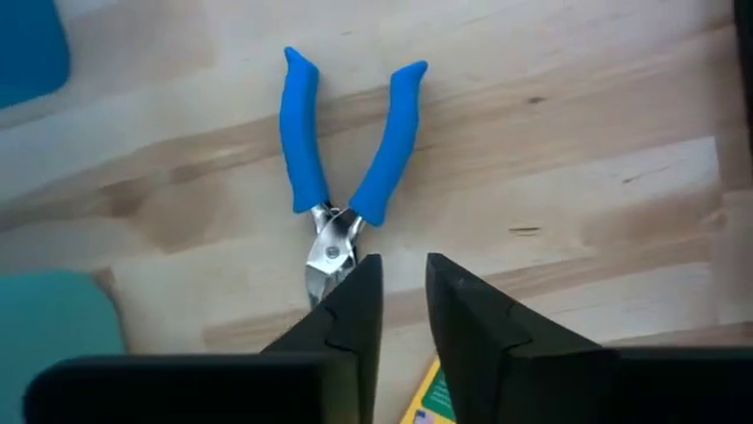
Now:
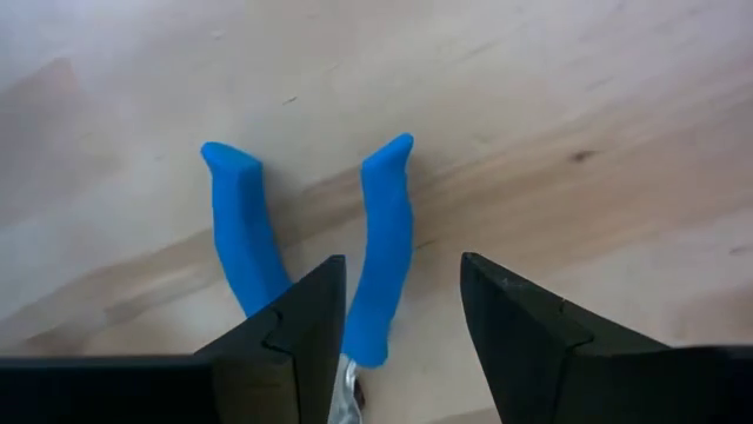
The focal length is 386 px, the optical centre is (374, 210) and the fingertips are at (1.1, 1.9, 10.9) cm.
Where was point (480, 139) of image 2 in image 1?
[472, 78]
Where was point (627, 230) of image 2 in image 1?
[559, 156]
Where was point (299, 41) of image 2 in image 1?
out of view
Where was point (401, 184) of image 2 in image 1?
[414, 95]
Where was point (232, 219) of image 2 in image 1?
[294, 108]
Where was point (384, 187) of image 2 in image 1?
[403, 95]
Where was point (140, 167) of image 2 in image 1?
[230, 63]
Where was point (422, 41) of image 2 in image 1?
[444, 7]
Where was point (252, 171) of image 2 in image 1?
[314, 73]
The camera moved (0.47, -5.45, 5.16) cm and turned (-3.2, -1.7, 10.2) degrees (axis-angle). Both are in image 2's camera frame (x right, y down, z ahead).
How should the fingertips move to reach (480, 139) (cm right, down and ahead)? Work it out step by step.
In image 1: (472, 78)
Lens distortion: small
Without the rotation = (472, 78) rotated by (3.2, 1.7, -10.2) degrees = (459, 36)
Shift in y = 36 − 139 = -103 px
Pixels from centre = 36 − 210 = -174 px
Depth = (focal length × move down − pixels from centre × move ahead) ÷ shift = (386 × (-5.45) − (-174) × 5.16) ÷ (-103) = (-2103.7 − (-897.84)) ÷ (-103) = -1205.86 ÷ (-103) = 11.7 cm
Right of the camera = (x − centre x) × depth ÷ focal length = (480 − 374) × 11.7 ÷ 386 = 3.2 cm
Down from the camera = (y − centre y) × depth ÷ focal length = (139 − 210) × 11.7 ÷ 386 = -2.2 cm
Offset = (right, down, depth) − fingertips = (3.2, -2.2, 11.7) − (1.1, 1.9, 10.9) = (2.1, -4.1, 0.8) cm
Between the fingers? no
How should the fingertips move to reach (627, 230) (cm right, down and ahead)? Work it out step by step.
In image 1: (559, 156)
Lens distortion: small
Without the rotation = (559, 156) rotated by (3.2, 1.7, -10.2) degrees = (561, 99)
Shift in y = 99 − 230 = -131 px
Pixels from centre = 99 − 210 = -111 px
Depth = (focal length × move down − pixels from centre × move ahead) ÷ shift = (386 × (-5.45) − (-111) × 5.16) ÷ (-131) = (-2103.7 − (-572.76)) ÷ (-131) = -1530.94 ÷ (-131) = 11.7 cm
Right of the camera = (x − centre x) × depth ÷ focal length = (627 − 374) × 11.7 ÷ 386 = 7.7 cm
Down from the camera = (y − centre y) × depth ÷ focal length = (230 − 210) × 11.7 ÷ 386 = 0.6 cm
Offset = (right, down, depth) − fingertips = (7.7, 0.6, 11.7) − (1.1, 1.9, 10.9) = (6.6, -1.3, 0.8) cm
Between the fingers? no
